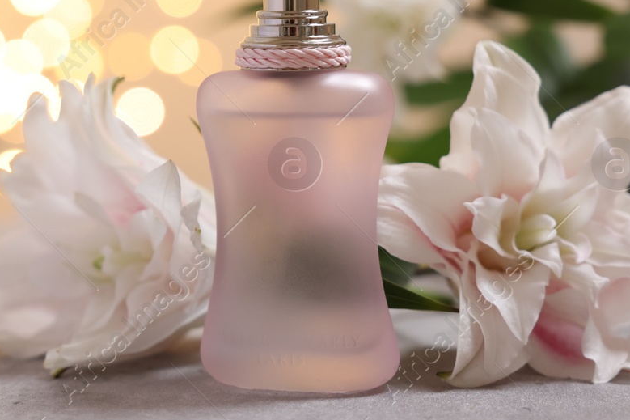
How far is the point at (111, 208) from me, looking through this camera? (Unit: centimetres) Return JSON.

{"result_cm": 47.1}

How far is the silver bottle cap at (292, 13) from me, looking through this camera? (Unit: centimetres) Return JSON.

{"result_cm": 45.8}

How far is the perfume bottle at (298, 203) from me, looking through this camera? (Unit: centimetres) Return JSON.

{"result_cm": 44.9}

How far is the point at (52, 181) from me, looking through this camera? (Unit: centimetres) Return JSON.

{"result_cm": 47.7}

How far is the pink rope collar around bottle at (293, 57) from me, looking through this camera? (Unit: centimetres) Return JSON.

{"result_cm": 45.2}

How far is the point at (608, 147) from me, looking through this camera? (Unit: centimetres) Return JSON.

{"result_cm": 46.4}

